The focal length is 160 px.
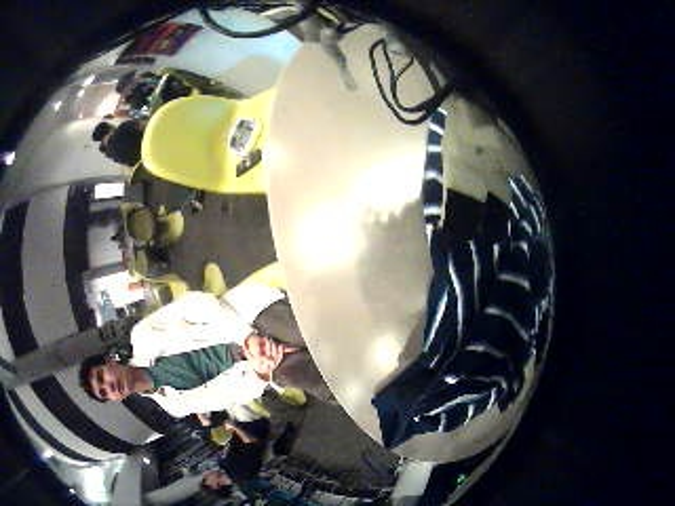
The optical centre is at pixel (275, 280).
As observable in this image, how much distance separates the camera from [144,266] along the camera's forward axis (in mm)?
2498

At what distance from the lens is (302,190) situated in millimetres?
159

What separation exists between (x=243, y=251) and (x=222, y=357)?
989 mm

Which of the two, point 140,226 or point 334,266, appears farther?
point 140,226

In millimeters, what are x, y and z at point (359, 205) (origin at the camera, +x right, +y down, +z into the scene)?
(79, -71, 129)

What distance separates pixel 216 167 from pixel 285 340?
31.03 inches

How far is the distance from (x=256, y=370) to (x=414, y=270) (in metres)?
0.525

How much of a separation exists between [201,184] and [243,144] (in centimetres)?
26.0

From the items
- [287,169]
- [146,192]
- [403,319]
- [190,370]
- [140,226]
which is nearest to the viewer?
[403,319]

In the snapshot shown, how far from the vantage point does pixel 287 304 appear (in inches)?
20.61

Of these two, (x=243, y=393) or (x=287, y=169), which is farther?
(x=243, y=393)

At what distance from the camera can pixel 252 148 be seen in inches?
21.75

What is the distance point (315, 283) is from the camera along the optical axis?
176mm

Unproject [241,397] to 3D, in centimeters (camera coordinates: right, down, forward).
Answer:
(-14.0, 49.3, 56.3)

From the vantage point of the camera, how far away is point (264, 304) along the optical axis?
53.8 cm

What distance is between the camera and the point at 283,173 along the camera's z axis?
16.6 centimetres

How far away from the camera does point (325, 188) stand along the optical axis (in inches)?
5.65

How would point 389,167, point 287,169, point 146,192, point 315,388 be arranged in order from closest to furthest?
1. point 389,167
2. point 287,169
3. point 315,388
4. point 146,192

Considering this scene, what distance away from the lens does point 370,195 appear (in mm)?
120

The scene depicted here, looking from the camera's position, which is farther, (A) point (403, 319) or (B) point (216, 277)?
(B) point (216, 277)

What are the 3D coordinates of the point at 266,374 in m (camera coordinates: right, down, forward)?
(-0.028, 0.328, 0.502)

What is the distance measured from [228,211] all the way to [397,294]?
1535 millimetres

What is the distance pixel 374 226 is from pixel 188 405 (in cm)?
81.4
